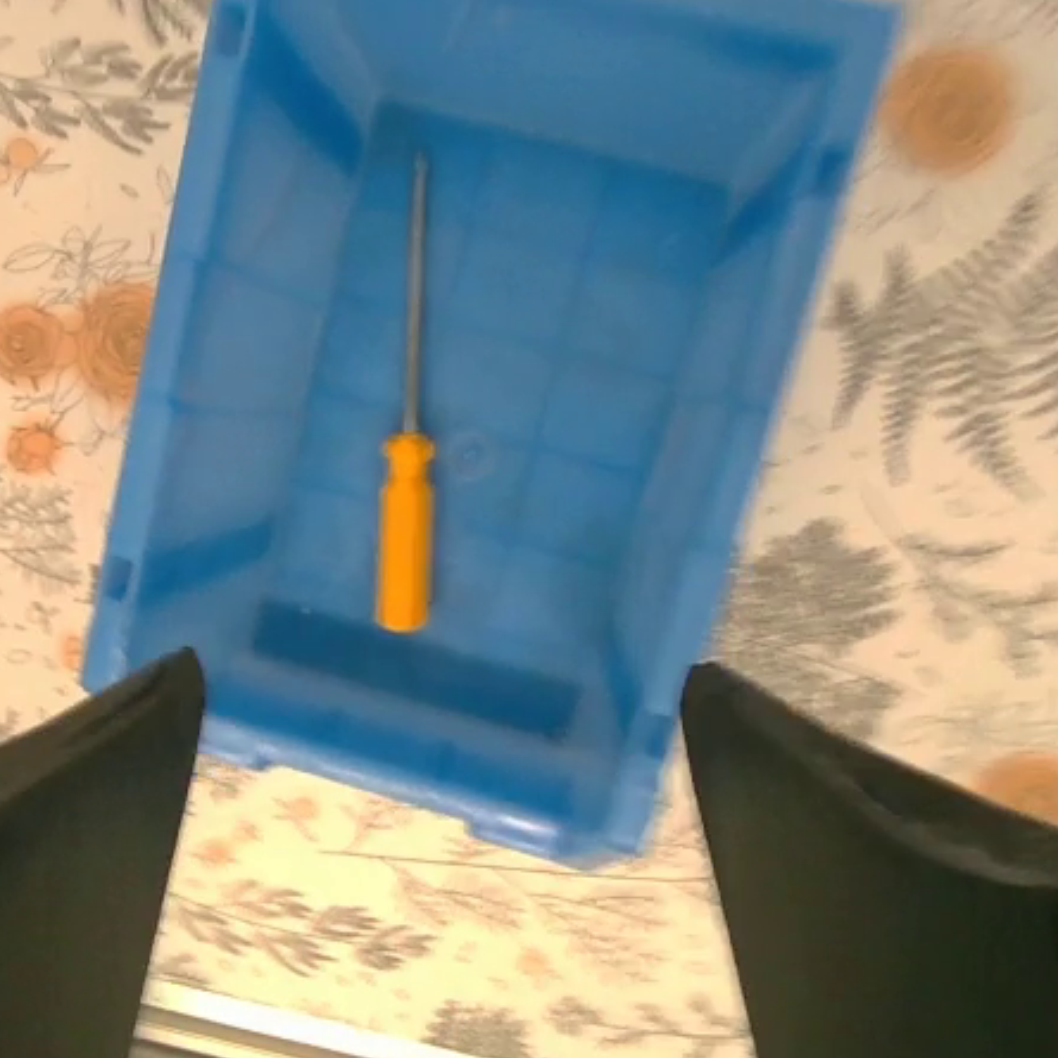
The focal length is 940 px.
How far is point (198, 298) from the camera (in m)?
0.231
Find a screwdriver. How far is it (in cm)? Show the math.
Pixel: (405, 562)
Endpoints: (400, 631), (426, 161)
Apparent span = sqrt((426 - 400)^2 + (631 - 161)^2) = 471 px
True span: about 16.2 cm
Distance = focal length * true span / apparent span = 940 * 16.2 / 471 = 32.3 cm
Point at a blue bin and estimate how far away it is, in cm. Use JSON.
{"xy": [643, 153], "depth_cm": 30.0}
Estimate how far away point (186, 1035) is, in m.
0.389
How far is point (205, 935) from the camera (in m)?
0.379
